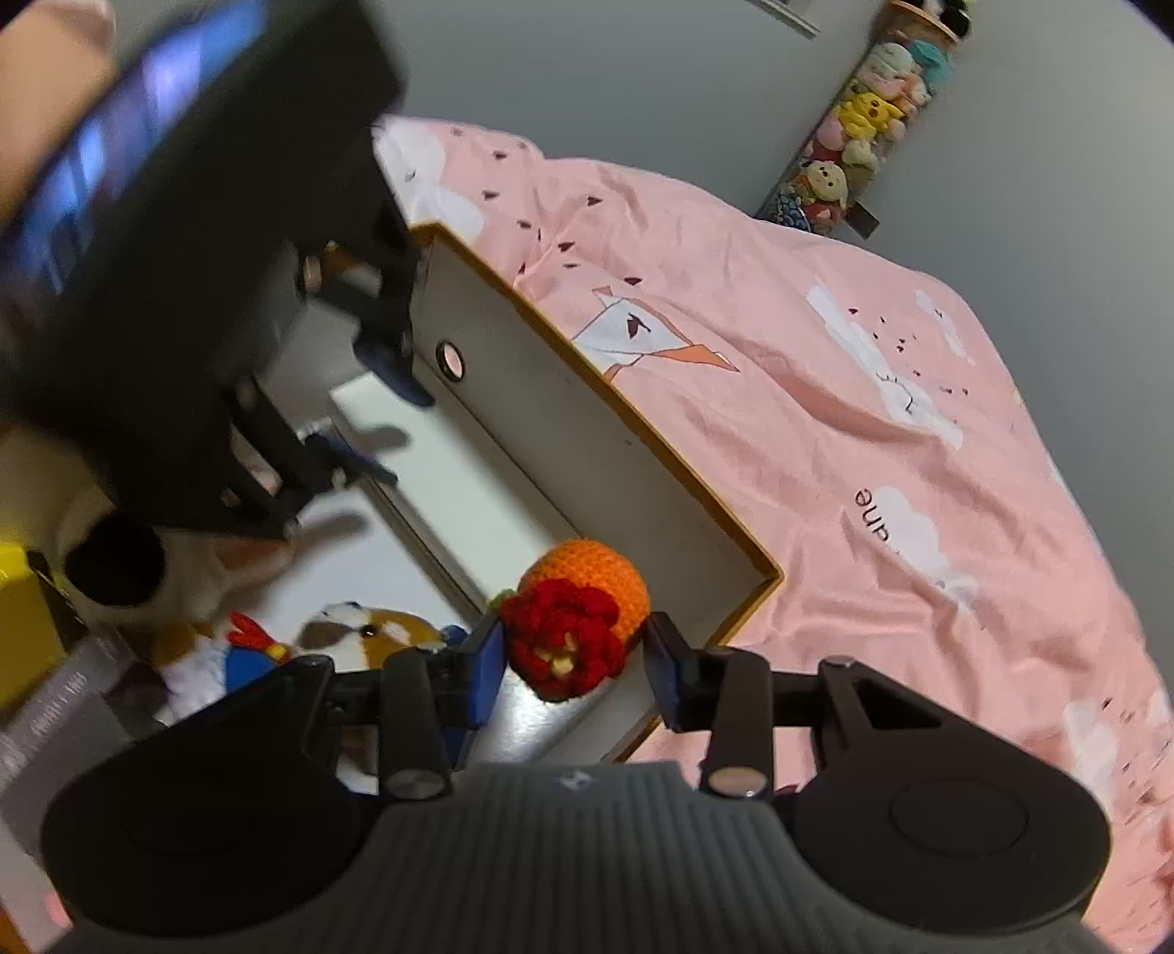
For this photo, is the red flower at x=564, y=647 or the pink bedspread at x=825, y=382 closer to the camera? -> the red flower
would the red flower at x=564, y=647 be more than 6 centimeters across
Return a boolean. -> false
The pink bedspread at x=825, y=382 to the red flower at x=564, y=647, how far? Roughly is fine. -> 16 inches
